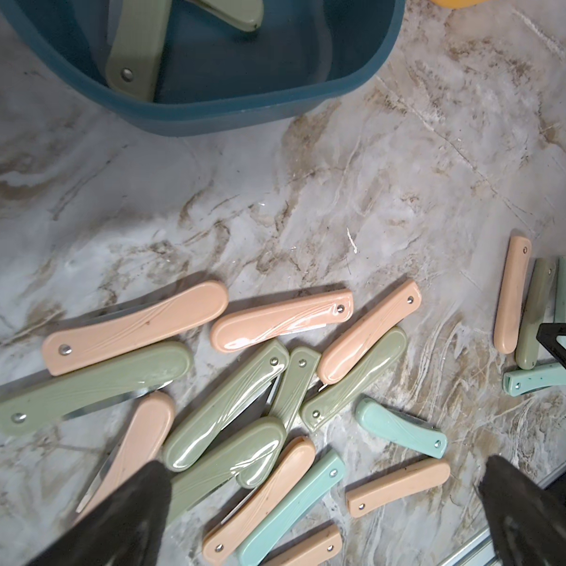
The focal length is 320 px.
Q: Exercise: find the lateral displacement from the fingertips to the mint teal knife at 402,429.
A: right: 2.4 inches
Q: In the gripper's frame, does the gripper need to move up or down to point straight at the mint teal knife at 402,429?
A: down
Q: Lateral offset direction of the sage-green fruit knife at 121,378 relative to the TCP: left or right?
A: left
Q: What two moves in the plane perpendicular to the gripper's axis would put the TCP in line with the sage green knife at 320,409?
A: left: 0.2 inches / down: 3.3 inches
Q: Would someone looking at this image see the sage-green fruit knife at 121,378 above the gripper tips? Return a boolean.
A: true
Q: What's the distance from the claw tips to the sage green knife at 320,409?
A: 5.4 inches
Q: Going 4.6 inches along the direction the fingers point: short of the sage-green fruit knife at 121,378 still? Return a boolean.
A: false
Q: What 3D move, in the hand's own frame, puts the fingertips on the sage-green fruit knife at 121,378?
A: left: 4.5 inches / down: 1.3 inches / forward: 3.1 inches
